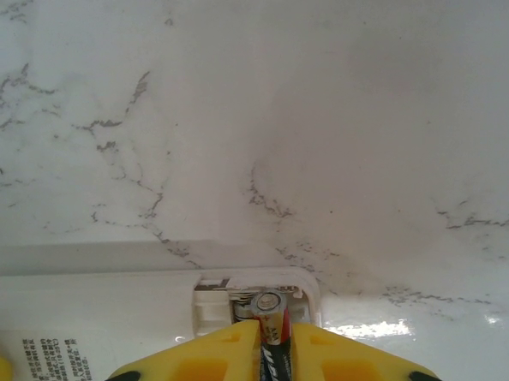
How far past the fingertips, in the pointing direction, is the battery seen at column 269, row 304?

0.2 in

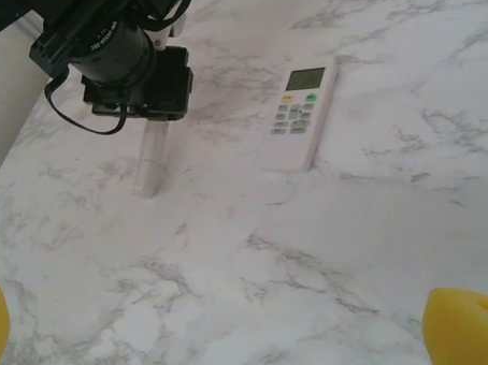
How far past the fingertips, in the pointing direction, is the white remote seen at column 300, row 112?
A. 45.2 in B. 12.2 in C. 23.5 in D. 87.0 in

B.

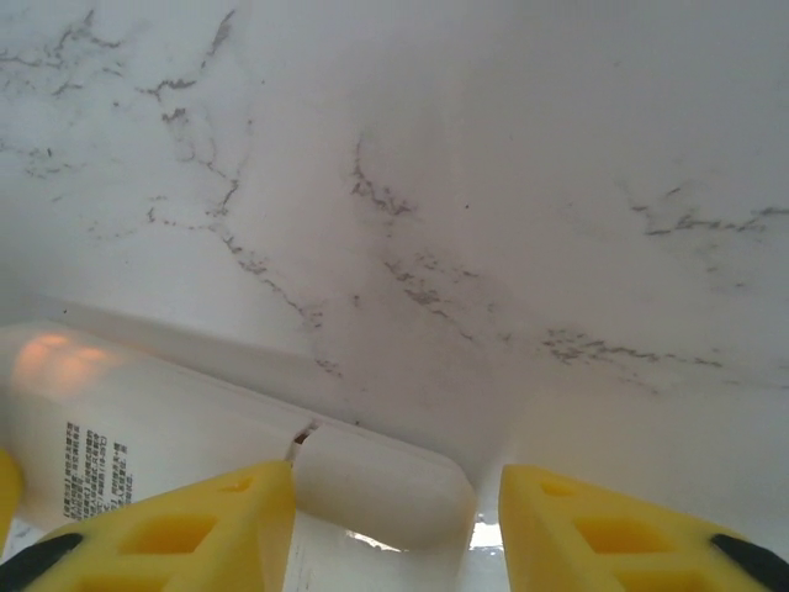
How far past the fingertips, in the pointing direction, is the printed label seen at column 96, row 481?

0.5 in

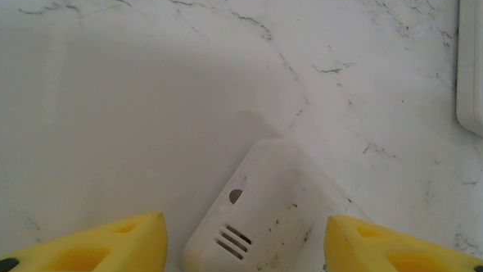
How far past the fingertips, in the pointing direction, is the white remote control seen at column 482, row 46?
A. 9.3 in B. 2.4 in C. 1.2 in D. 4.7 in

D.

